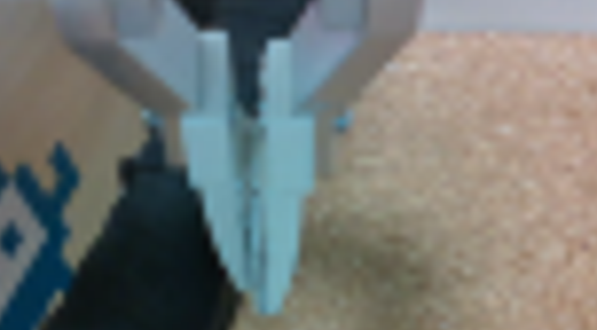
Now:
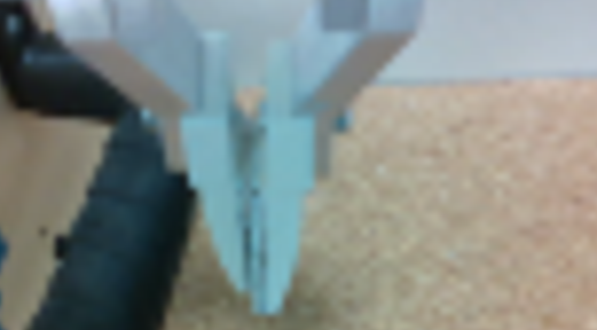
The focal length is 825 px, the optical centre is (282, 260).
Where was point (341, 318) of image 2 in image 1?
[446, 291]
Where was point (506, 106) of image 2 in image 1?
out of view
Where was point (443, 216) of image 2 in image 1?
[577, 183]
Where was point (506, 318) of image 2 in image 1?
out of view
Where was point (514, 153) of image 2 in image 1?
out of view
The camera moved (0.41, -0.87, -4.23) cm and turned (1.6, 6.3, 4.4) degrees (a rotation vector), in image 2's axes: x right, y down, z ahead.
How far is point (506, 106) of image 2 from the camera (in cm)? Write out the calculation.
Same point in image 1: out of view, so can't triangulate
Estimated depth: about 45.7 cm
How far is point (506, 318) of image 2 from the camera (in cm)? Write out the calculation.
Same point in image 1: out of view, so can't triangulate
Estimated depth: about 37.2 cm
